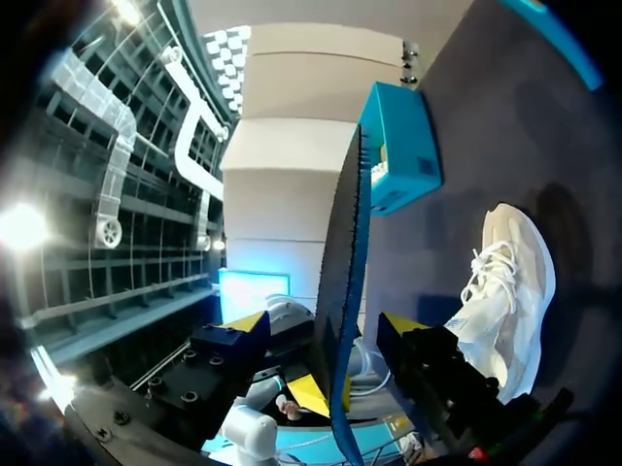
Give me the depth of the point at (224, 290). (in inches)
63.0 in

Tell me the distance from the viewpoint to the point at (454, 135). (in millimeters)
335 mm

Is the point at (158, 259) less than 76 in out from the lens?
no

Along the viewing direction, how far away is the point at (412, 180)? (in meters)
0.403 m

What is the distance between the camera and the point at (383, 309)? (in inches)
28.6 in

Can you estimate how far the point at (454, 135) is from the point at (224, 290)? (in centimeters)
183.7 cm

